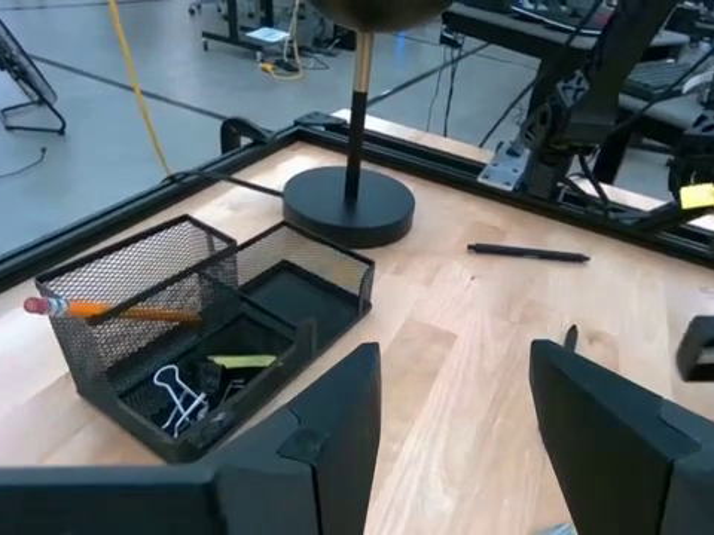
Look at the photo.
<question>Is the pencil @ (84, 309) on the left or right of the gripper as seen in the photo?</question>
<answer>left</answer>
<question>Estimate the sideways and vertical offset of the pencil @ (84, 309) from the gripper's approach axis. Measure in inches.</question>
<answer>left 7.0; down 1.8</answer>
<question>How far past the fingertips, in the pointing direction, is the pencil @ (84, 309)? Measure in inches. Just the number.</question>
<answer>5.0</answer>
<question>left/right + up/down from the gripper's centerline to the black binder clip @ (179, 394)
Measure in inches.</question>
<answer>left 6.3; down 5.0</answer>
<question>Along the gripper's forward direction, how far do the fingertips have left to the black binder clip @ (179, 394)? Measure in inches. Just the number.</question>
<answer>6.7</answer>
